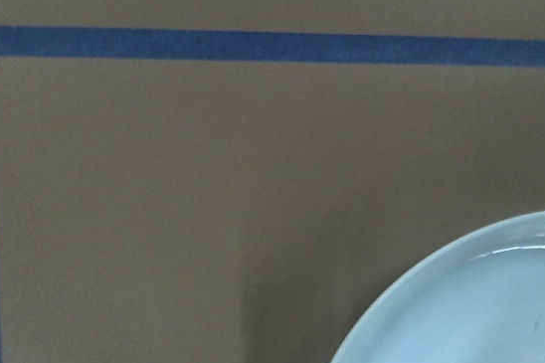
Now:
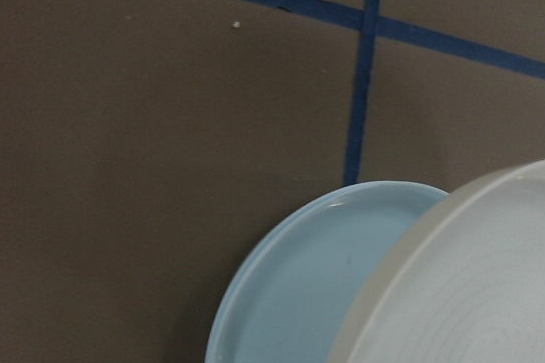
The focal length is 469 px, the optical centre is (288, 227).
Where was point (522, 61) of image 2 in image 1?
out of view
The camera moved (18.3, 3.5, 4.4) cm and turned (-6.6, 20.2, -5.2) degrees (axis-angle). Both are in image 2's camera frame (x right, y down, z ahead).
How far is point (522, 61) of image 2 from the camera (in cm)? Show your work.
Match in image 1: out of view, so can't triangulate
Depth by eye ≈ 27.9 cm
